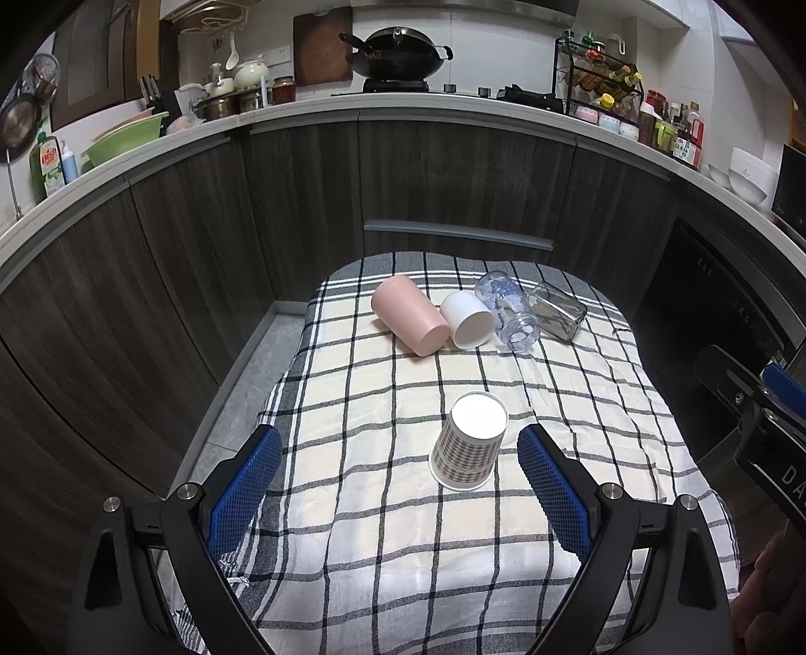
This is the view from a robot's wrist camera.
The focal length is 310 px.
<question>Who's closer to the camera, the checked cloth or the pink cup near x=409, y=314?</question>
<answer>The checked cloth is closer.</answer>
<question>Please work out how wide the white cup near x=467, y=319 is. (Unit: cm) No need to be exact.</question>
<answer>Somewhere near 6 centimeters.</answer>
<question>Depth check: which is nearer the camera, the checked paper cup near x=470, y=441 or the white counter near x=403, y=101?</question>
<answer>the checked paper cup</answer>
